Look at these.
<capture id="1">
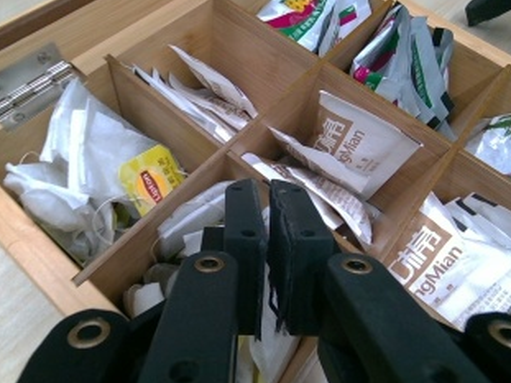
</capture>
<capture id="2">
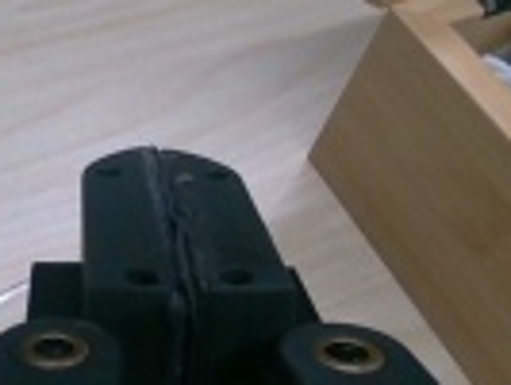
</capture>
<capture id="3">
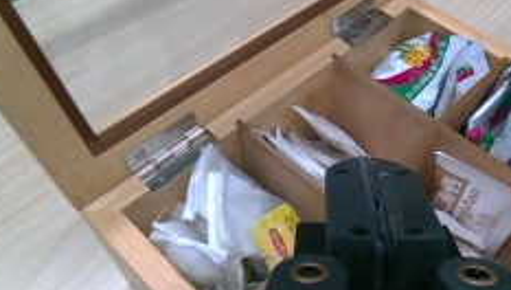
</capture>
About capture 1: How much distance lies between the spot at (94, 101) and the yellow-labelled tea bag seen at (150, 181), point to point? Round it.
4 cm
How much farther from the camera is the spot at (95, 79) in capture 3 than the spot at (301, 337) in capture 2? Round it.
13 cm
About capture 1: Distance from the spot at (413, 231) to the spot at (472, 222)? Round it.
3 cm
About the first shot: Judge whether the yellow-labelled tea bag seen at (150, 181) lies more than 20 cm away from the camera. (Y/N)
N
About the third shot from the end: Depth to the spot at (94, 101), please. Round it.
15 cm
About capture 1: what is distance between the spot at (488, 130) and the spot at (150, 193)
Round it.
17 cm
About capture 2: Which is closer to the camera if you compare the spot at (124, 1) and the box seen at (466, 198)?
The box seen at (466, 198)
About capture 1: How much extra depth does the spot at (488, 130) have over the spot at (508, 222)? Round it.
3 cm
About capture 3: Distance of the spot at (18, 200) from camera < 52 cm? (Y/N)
Y
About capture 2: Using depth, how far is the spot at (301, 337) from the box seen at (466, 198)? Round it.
18 cm
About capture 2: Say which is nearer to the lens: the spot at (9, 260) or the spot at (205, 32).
The spot at (9, 260)
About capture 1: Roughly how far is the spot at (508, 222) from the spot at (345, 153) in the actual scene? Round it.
7 cm
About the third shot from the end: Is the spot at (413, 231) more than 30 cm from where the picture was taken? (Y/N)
N
